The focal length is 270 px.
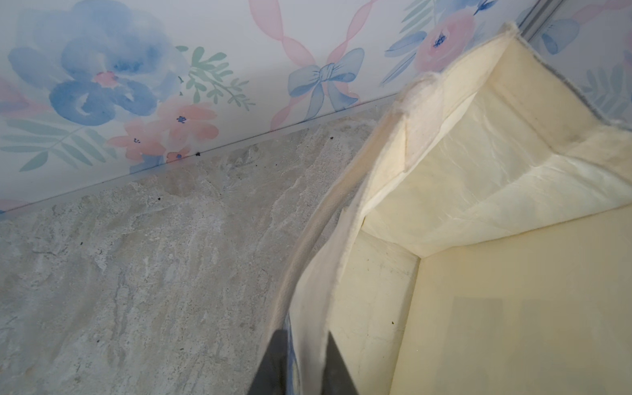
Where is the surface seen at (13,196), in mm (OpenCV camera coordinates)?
(-406, -1, 342)

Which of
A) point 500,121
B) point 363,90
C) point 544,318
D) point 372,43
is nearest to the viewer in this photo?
point 500,121

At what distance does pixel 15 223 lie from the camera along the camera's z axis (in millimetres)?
333

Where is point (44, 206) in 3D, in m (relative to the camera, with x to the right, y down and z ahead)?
(-0.368, 0.012, 0.349)

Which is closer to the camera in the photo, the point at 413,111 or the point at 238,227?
the point at 413,111

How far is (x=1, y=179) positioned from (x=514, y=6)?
2.964 feet

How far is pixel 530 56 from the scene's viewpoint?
16.1 cm

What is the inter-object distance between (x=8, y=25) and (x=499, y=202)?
447mm

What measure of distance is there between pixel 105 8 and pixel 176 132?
16.8 centimetres

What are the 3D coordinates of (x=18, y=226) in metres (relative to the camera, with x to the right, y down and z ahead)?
(-0.385, 0.034, 0.332)

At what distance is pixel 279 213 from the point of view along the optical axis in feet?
1.307

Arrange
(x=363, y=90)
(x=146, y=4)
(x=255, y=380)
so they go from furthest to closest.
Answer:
(x=363, y=90), (x=146, y=4), (x=255, y=380)

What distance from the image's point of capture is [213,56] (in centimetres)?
33.2

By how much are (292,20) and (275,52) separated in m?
0.045

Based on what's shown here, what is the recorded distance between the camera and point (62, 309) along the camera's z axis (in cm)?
30.2

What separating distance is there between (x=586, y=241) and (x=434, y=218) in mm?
109

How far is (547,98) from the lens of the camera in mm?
164

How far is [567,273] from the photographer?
22.3 centimetres

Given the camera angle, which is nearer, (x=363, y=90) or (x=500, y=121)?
(x=500, y=121)

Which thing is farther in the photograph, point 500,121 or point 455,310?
point 455,310

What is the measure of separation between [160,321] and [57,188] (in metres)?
0.240

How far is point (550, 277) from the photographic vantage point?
0.767 feet

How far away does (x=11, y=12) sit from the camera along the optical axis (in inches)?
8.39
